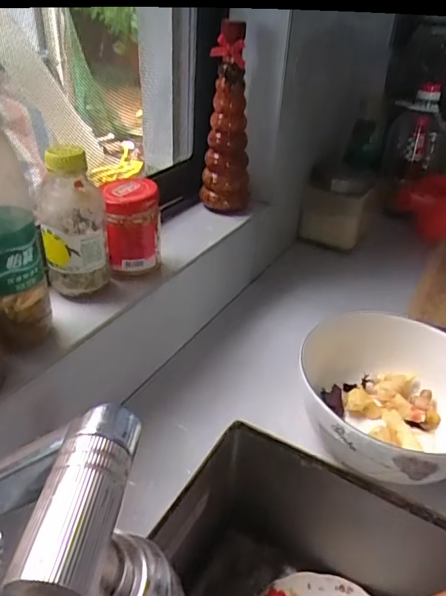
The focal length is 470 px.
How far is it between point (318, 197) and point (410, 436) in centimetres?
48.7

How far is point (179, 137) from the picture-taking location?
0.730 m

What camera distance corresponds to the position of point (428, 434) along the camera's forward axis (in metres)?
0.523

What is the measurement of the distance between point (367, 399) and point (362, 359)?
53 mm

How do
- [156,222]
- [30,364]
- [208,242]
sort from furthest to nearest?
[208,242] > [156,222] > [30,364]

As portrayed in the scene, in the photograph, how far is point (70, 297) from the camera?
0.494m

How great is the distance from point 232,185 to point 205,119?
3.81 inches

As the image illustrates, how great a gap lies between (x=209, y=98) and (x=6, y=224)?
33.5 centimetres

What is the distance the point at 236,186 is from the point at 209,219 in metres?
0.075

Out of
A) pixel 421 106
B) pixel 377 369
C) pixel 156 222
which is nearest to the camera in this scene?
pixel 156 222

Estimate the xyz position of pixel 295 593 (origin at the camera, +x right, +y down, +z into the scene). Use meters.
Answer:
(0.087, 0.351, 0.559)

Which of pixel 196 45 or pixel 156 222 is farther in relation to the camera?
pixel 196 45

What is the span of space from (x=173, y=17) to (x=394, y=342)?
513mm

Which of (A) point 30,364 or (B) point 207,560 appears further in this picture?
(B) point 207,560

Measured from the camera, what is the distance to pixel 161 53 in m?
0.674

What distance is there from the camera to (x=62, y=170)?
0.429m

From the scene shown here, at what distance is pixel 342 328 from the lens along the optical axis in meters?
0.563

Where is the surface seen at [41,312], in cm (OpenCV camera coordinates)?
(-16.3, 1.3, 42.2)

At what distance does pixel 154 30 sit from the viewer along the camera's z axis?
0.672 meters

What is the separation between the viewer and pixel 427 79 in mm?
1044

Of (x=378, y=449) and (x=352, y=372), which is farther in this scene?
(x=352, y=372)

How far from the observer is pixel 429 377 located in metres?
0.554

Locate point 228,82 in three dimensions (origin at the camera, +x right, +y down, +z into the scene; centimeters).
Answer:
(0.6, -27.0, 58.9)
